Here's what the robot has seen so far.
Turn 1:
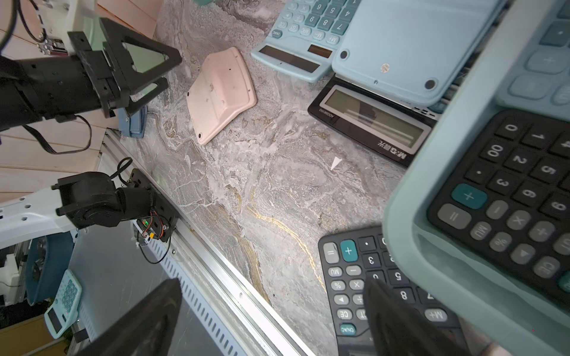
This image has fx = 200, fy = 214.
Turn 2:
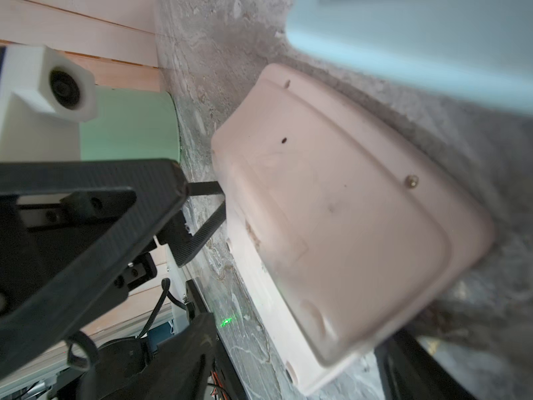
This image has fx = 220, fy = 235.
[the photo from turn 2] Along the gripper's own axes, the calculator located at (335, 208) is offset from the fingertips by 0.5 in right, 2.0 in up and 0.2 in forward.
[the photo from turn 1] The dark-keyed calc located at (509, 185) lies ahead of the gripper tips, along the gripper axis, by 3.4 in.
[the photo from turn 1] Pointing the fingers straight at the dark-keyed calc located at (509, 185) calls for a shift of 7.8 in right and 0.2 in up.
